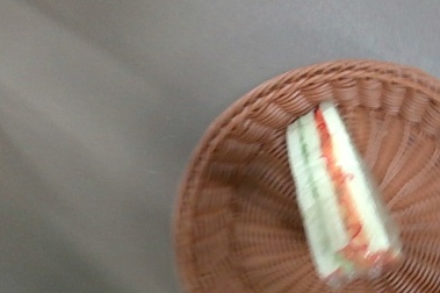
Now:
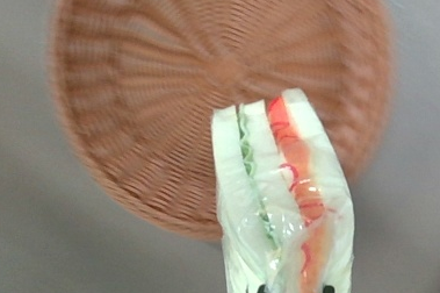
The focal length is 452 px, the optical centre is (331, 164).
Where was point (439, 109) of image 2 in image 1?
out of view
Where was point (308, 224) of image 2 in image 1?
out of view
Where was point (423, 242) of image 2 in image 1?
out of view
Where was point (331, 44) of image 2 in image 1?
out of view
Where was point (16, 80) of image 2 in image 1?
[117, 206]
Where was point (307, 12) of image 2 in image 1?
[437, 181]
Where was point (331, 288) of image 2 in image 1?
on the gripper
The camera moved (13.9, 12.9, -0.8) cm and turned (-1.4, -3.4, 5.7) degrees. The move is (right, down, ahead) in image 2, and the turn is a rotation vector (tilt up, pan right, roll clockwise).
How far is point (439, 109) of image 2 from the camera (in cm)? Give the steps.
Same point in image 1: out of view, so can't triangulate
Depth by eye ≈ 42.0 cm
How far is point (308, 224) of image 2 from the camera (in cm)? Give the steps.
Same point in image 1: out of view, so can't triangulate
Depth by eye ≈ 16.8 cm
